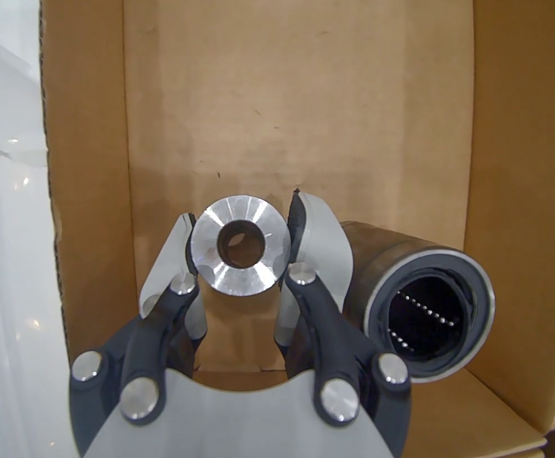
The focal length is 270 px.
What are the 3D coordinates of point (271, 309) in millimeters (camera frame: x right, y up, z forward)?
(-5, -49, 165)

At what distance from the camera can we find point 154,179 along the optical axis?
142mm

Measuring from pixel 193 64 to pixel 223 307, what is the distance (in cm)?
14.0

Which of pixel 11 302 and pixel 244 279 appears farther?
pixel 11 302

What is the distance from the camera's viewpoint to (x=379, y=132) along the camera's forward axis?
0.15m

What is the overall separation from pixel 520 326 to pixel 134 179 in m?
0.22

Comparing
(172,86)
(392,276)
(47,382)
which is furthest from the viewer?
(47,382)

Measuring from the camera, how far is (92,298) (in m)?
0.10

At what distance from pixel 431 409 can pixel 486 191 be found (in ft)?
0.41

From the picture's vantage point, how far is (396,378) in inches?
2.74

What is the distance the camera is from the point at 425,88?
154 mm

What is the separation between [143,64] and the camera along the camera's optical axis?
5.15 inches

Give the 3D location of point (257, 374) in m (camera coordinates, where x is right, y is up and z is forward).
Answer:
(-0.014, -0.091, 0.170)

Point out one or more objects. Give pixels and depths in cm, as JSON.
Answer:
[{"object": "dark cylindrical bearing", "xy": [400, 260], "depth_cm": 9.6}, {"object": "silver metal bushing", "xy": [213, 266], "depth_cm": 10.2}]

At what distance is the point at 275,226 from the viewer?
10.6 centimetres

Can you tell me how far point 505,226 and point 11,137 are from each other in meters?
0.28

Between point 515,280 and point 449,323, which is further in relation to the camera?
point 515,280

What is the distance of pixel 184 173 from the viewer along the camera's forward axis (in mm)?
144
